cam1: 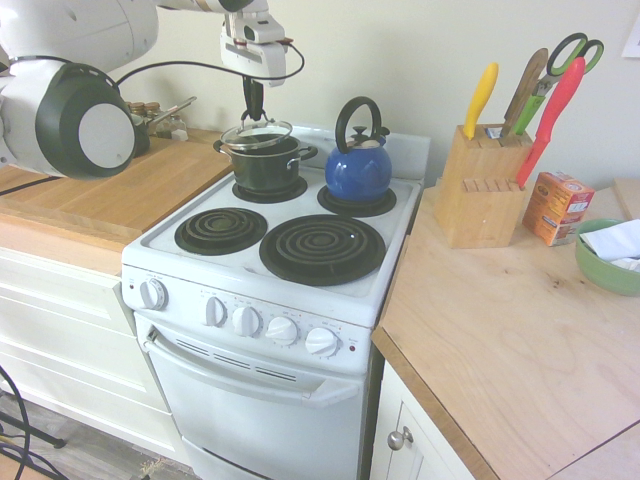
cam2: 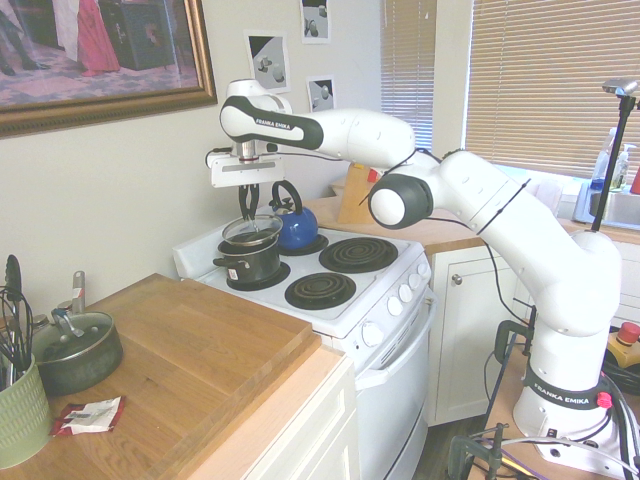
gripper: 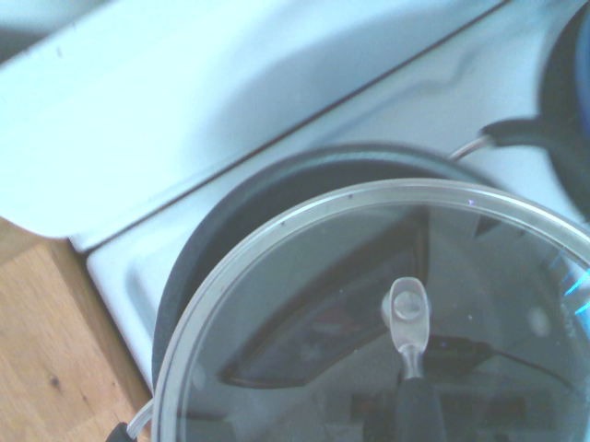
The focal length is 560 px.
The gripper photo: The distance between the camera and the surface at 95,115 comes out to 25.3 centimeters.
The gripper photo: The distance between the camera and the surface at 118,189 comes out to 30.7 centimeters.
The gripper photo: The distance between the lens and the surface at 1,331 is 32.4 centimeters.
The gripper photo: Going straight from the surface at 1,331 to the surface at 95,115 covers 15.3 centimeters.
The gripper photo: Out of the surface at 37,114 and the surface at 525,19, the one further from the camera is the surface at 525,19.
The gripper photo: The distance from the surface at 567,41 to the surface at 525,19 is 2.8 centimeters.
